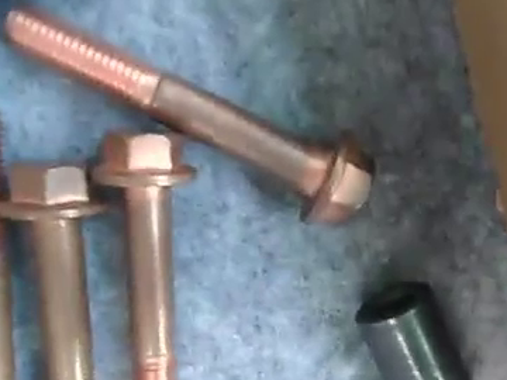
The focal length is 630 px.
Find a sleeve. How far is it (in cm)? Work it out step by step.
Location: (406, 349)
Edge pixels: (382, 374), (454, 338)
Span in pixels = sqrt((454 - 382)^2 + (374 - 338)^2) = 80 px
Actual span: about 1.9 cm
Distance = focal length * actual span / span in pixels = 630 * 1.9 / 80 = 15.0 cm
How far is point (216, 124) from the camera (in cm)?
12.4
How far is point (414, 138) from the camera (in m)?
0.14
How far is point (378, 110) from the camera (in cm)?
13.8
